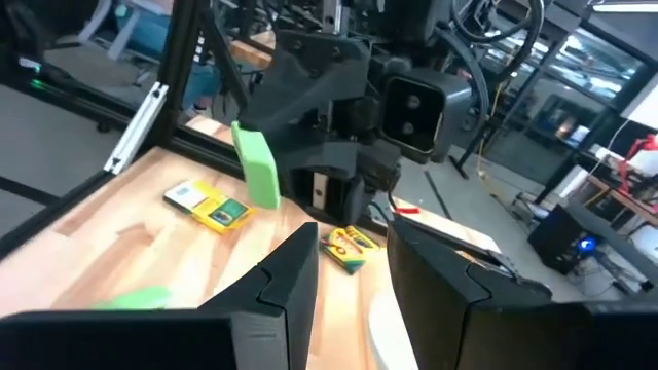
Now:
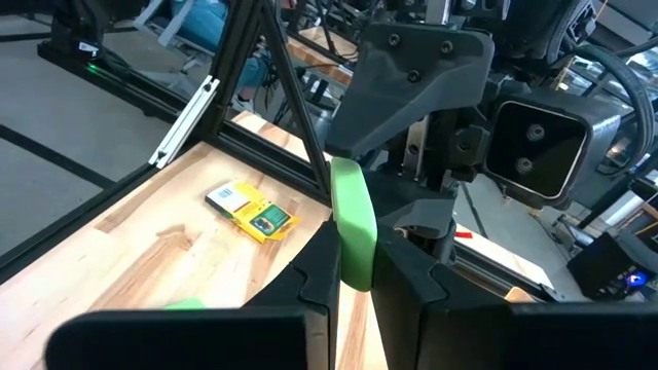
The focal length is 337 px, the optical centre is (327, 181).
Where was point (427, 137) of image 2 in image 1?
[333, 108]
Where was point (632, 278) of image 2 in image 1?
[584, 243]
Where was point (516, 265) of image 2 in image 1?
[467, 236]
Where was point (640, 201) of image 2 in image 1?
[586, 174]
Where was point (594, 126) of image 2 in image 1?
[450, 95]
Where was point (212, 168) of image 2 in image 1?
[168, 169]
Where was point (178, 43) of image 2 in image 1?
[128, 56]
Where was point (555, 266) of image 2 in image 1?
[517, 241]
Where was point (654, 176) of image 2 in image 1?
[595, 149]
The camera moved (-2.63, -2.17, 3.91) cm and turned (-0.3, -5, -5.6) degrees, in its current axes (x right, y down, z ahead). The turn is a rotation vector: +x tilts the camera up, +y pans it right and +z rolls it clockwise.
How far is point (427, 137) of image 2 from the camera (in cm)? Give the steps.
Match in image 1: (333, 108)
Lens distortion: small
Corrected for the turn = (333, 108) rotated by (0.3, 5, 5.6) degrees = (370, 108)
Disparity in x = 370 - 427 = -57 px
Pixels from centre = 370 - 327 = 43 px
Depth = (focal length × move right - pixels from centre × move ahead) / disparity = (337 × (-2.63) - 43 × 3.91) / (-57) = (-886.31 - 168.13) / (-57) = -1054.44 / (-57) = 18.5 cm
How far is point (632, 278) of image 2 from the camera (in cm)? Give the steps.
Match in image 1: (584, 243)
Lens distortion: small
Corrected for the turn = (584, 243) rotated by (0.3, 5, 5.6) degrees = (626, 274)
Disparity in x = 626 - 632 = -6 px, too small to triangulate
Estimated depth ≈ 267.0 cm
